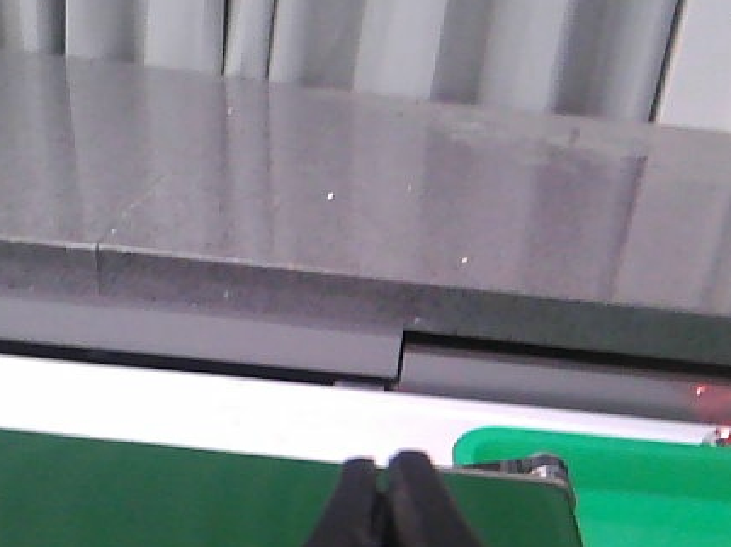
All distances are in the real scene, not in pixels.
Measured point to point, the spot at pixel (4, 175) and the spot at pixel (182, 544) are 0.448 m apart.
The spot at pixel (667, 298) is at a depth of 0.607 m.
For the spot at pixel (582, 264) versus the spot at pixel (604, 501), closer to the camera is the spot at pixel (604, 501).
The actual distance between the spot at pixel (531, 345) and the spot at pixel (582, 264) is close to 0.079 m.
